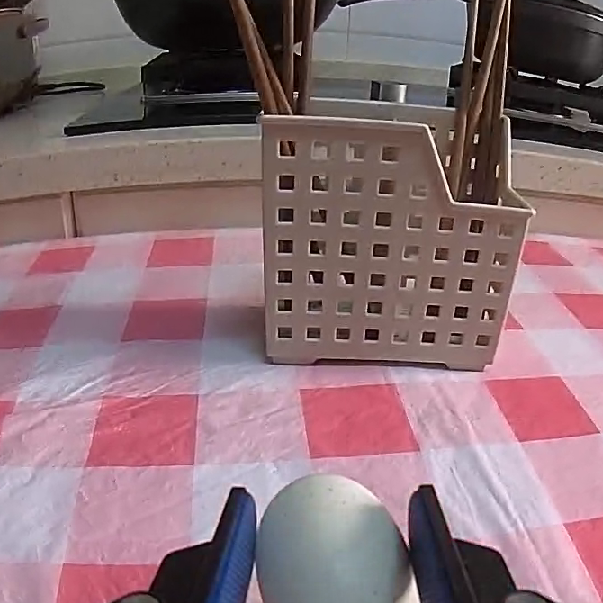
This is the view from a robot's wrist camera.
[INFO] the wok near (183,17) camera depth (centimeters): 55.2
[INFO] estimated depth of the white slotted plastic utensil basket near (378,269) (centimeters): 29.7
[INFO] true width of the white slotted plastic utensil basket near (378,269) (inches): 5.6
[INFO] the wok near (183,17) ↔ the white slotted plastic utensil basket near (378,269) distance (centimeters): 49.0
